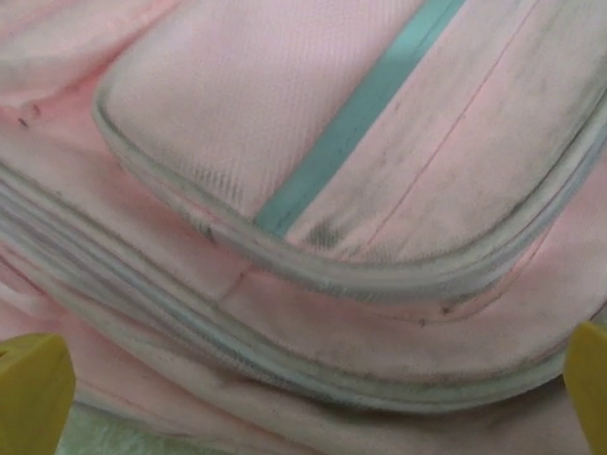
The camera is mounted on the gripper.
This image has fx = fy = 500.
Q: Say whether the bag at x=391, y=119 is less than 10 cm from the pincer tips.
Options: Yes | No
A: Yes
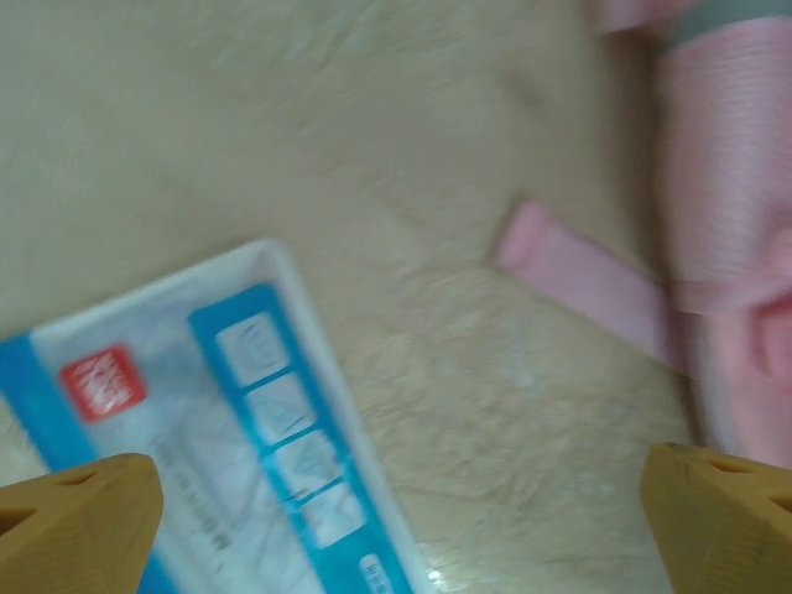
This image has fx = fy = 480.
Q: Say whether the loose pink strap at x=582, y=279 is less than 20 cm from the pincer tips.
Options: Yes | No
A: Yes
